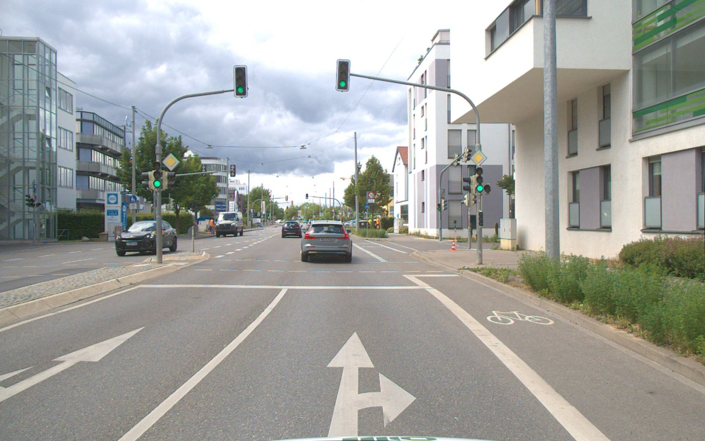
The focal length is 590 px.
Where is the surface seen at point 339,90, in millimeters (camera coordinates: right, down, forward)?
(-626, -4015, 19795)

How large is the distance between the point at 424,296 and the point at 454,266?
7601 mm

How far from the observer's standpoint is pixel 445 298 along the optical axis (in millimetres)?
12035

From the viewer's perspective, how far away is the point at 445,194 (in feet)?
156

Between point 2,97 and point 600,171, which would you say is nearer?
point 600,171

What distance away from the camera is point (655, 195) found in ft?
64.1

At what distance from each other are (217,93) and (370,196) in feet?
110

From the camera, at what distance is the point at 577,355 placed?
695 centimetres

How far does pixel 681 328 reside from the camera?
6.75 meters

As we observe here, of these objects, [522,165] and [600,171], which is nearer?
[600,171]

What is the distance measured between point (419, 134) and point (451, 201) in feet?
30.3

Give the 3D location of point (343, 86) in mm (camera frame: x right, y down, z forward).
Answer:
(-477, -4127, 19736)

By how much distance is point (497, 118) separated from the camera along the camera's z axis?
29514mm

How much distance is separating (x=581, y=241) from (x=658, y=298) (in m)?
17.1

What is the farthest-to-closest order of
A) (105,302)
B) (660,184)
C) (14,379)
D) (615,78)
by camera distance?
(615,78) > (660,184) > (105,302) > (14,379)

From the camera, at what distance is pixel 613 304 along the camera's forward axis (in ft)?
28.7

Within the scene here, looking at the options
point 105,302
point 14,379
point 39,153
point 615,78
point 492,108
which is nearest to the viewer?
point 14,379

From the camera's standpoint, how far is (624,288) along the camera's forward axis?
329 inches

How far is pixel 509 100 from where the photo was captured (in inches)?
986

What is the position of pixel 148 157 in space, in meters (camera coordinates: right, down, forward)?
(-19.54, -5.31, 55.11)

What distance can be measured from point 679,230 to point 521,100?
930cm

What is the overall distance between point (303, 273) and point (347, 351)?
1081 cm
